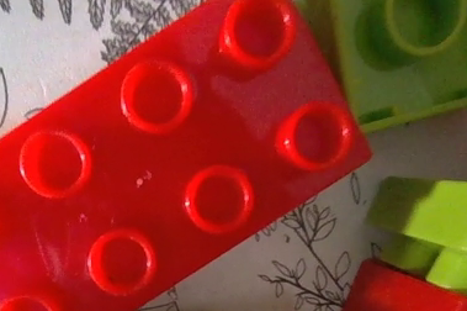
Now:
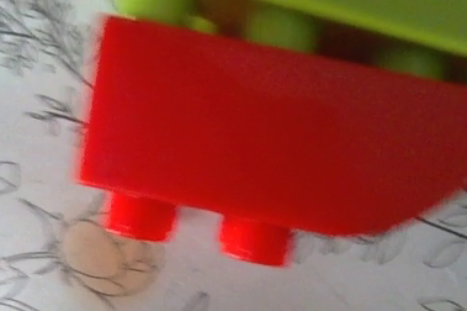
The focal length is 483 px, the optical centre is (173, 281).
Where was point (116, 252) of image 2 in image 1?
out of view
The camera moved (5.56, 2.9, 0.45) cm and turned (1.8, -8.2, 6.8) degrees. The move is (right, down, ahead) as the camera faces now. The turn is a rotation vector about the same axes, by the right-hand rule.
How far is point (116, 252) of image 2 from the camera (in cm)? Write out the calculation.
Match in image 1: out of view, so can't triangulate
Estimated depth ~ 8.9 cm
